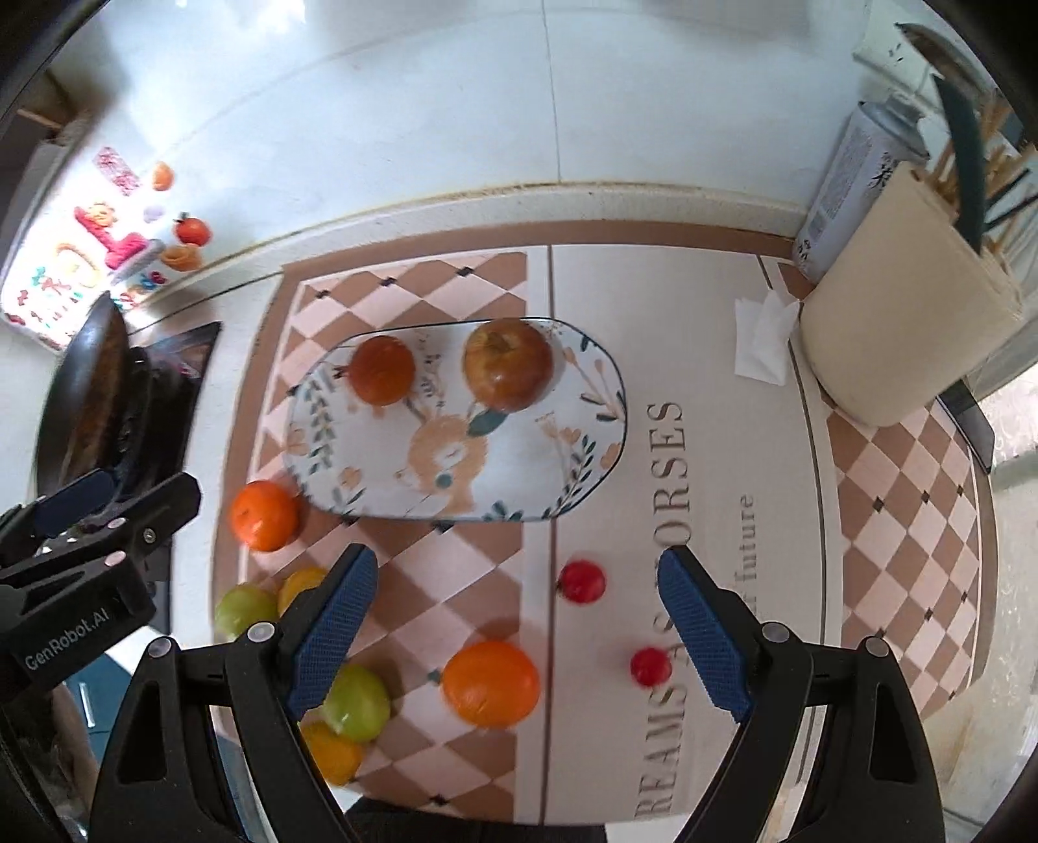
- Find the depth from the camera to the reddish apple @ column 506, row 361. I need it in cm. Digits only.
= 25.7
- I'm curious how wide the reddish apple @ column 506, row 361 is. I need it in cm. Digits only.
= 6.1
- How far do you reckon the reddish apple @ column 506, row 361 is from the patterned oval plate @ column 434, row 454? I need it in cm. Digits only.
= 9.5
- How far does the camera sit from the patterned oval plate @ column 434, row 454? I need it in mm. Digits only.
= 302
